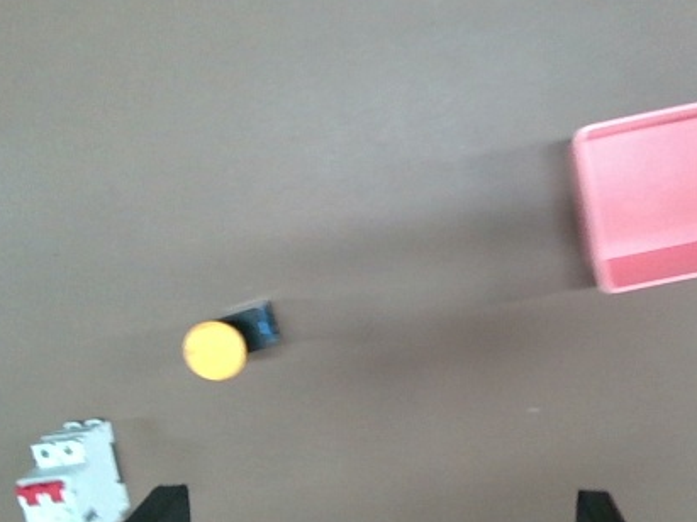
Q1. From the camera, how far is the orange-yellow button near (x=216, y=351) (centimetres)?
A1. about 42.1 centimetres

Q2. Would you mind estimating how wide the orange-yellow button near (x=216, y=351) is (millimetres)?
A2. about 41 millimetres

